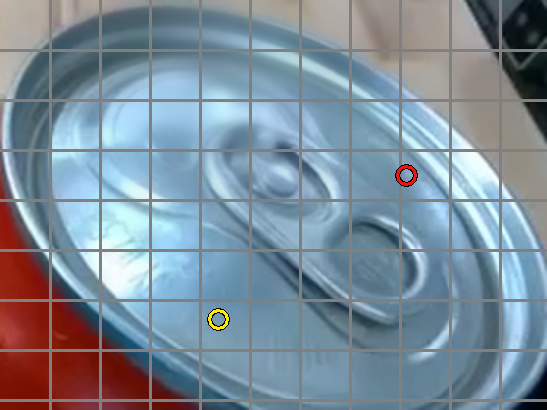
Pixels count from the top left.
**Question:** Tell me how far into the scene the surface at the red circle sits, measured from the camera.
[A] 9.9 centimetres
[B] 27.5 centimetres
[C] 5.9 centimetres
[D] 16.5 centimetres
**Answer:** [A] 9.9 centimetres

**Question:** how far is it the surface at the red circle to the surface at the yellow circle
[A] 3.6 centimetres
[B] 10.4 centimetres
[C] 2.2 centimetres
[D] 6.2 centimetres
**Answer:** [A] 3.6 centimetres

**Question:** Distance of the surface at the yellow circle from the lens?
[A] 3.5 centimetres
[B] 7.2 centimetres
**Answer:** [B] 7.2 centimetres

